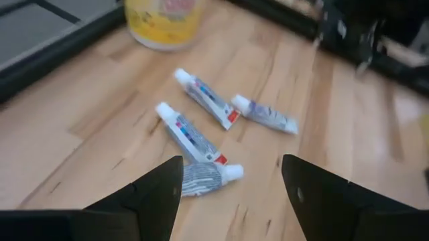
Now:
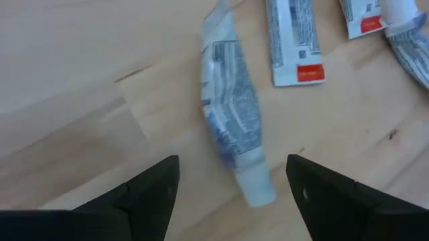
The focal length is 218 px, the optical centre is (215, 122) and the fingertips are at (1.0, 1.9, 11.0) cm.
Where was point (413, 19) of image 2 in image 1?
[248, 106]
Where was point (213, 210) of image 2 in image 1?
out of view
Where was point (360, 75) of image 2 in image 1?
[244, 143]
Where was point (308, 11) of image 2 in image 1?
[198, 135]
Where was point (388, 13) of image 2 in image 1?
[237, 107]
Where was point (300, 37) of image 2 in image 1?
[203, 150]
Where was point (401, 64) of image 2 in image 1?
[260, 123]
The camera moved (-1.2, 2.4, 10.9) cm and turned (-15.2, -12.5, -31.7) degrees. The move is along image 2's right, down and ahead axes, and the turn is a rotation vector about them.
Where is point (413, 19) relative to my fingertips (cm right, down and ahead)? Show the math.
Same point in image 1: (248, 106)
Lens distortion: small
With the camera's turn undone = (248, 106) rotated by (15.2, 12.5, 31.7) degrees = (320, 82)
Parallax in x = 320 − 413 = -93 px
Pixels from centre = 320 − 215 = 105 px
Depth = (focal length × move right − pixels from centre × move ahead) / parallax = (218 × (-1.2) − 105 × 10.9) / (-93) = (-261.6 − 1144.5) / (-93) = -1406.1 / (-93) = 15.1 cm
Right of the camera = (x − centre x) × depth / focal length = (413 − 215) × 15.1 / 218 = 13.7 cm
Down from the camera = (y − centre y) × depth / focal length = (19 − 122) × 15.1 / 218 = -7.1 cm
Offset = (right, down, depth) − fingertips = (13.7, -7.1, 15.1) − (1.0, 1.9, 11.0) = (12.7, -9.0, 4.1) cm
Between the fingers? no
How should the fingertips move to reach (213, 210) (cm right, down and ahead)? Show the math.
Same point in image 1: out of view, so can't triangulate
Depth by eye ≈ 11.2 cm
Right of the camera = (x − centre x) × depth / focal length = (213 − 215) × 11.2 / 218 = -0.1 cm
Down from the camera = (y − centre y) × depth / focal length = (210 − 122) × 11.2 / 218 = 4.5 cm
Offset = (right, down, depth) − fingertips = (-0.1, 4.5, 11.2) − (1.0, 1.9, 11.0) = (-1.1, 2.6, 0.2) cm
Between the fingers? no
